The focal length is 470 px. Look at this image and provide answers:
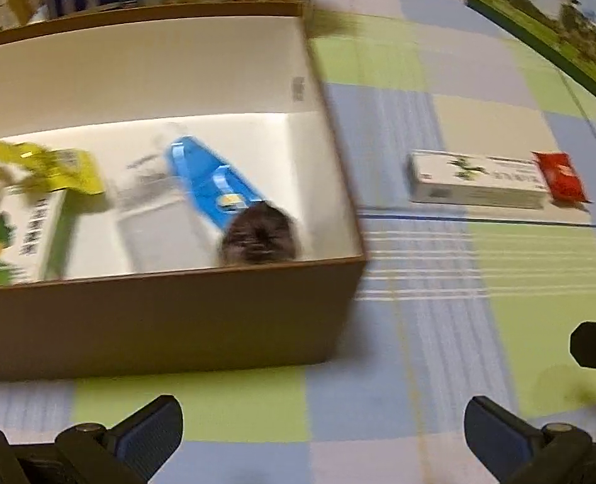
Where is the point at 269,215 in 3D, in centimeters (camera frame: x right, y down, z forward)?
(-1.9, -1.8, 31.3)

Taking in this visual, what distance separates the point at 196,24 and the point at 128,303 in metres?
0.244

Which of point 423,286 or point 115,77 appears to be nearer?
point 423,286

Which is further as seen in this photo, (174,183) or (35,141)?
(35,141)

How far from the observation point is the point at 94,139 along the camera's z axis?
39.1 cm

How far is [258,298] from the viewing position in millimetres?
211

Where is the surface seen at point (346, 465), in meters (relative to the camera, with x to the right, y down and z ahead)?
(0.028, 0.131, 0.253)

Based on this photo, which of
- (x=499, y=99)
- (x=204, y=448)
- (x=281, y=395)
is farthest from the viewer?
(x=499, y=99)

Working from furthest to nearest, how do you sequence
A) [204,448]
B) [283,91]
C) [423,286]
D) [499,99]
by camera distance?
[499,99], [283,91], [423,286], [204,448]

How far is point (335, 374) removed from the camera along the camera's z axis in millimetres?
289

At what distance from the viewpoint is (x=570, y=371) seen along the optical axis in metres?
0.301

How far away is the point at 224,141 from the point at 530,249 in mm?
280

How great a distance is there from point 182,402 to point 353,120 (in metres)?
0.299

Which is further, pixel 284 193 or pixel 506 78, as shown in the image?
pixel 506 78

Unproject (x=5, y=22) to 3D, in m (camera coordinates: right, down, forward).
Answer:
(-0.689, -0.533, 0.859)

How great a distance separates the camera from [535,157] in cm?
41.9

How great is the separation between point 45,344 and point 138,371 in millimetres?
66

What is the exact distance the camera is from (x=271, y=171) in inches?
15.20

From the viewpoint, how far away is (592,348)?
164mm

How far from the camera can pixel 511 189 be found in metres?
0.372

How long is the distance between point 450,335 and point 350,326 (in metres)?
0.072

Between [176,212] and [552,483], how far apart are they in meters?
0.321

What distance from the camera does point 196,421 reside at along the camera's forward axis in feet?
0.858
